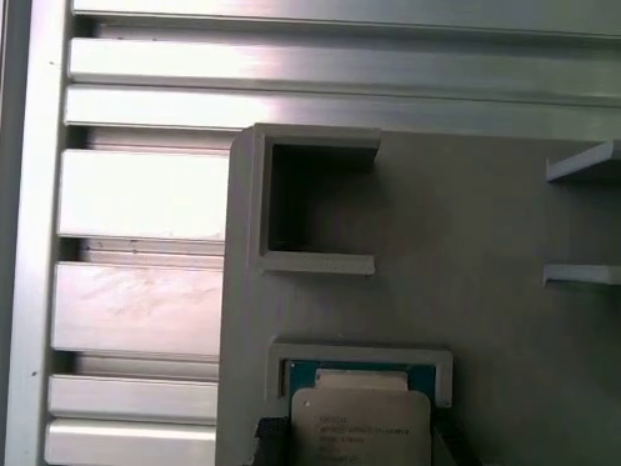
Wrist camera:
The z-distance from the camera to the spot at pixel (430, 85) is 17.5 centimeters.
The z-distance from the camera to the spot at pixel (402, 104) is 17.5 centimeters.
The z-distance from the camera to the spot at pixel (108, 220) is 17.8 centimeters.
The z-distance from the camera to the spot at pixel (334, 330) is 16.5 centimeters.
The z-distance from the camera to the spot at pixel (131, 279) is 17.7 centimeters.
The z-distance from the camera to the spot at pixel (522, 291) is 16.3 centimeters.
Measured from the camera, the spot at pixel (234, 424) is 16.4 centimeters away.
